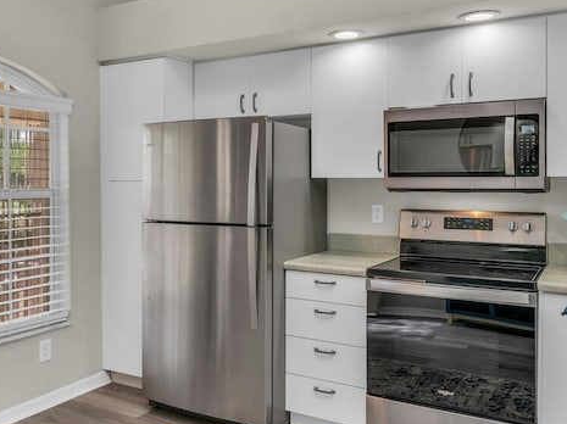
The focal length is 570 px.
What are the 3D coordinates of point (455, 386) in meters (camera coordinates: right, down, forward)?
(0.76, 0.78, 2.61)

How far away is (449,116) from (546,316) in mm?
996

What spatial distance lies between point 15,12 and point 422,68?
2173 mm

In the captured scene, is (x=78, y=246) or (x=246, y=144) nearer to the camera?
(x=246, y=144)

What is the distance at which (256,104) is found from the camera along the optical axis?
332 centimetres

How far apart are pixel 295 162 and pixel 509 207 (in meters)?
1.13

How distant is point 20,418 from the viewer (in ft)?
10.1

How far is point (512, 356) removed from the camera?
8.15 ft

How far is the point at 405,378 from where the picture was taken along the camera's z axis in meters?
2.72

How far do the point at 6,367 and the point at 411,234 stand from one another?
2321mm

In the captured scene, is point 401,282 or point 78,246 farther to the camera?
point 78,246

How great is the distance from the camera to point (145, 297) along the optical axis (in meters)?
3.22

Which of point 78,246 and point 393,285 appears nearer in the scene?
point 393,285

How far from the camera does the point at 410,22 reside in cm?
271

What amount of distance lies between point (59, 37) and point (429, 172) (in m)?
2.22

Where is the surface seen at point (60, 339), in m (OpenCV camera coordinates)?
(-1.32, 0.75, 3.33)

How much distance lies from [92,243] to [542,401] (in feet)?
8.42

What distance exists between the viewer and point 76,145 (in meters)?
3.36

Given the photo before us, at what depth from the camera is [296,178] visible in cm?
311

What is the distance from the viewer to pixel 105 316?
3.58 m

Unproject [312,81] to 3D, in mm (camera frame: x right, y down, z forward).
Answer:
(162, -730, 3135)
